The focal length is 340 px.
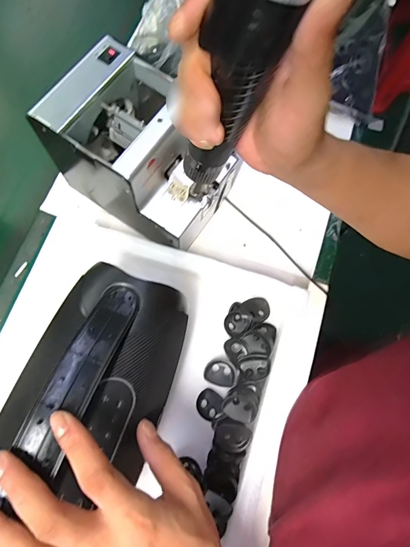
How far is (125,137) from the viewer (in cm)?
37.3

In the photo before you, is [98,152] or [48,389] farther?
[98,152]

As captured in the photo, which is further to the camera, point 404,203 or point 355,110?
point 355,110

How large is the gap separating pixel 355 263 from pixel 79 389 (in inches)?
17.62

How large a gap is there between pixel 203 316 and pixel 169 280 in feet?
0.20

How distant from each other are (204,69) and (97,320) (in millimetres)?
194

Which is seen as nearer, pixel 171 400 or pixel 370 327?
pixel 171 400

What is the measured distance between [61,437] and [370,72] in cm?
57.6

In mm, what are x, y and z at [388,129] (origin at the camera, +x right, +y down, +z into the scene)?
(727, -570, 1354)

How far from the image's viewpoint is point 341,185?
0.905 feet

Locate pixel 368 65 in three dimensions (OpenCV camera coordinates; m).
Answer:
(0.232, -0.296, 0.485)

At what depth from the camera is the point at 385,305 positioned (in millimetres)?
533

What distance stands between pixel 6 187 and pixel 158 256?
0.27 meters

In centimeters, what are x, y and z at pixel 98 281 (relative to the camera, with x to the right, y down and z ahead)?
(-9.6, 0.7, 30.8)

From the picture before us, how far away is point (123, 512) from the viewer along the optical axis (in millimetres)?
211

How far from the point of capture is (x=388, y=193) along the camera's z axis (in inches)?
10.94

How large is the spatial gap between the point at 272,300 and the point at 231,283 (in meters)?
0.05

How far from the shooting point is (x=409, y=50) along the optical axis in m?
1.50

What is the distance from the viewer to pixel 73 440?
0.22 m

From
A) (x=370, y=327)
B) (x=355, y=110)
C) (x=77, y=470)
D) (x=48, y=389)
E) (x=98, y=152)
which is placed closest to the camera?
(x=77, y=470)

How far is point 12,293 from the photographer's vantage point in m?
0.43

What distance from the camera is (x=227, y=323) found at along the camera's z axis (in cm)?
40.1

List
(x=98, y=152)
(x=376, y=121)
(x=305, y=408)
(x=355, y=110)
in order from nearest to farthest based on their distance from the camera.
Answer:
1. (x=305, y=408)
2. (x=98, y=152)
3. (x=355, y=110)
4. (x=376, y=121)
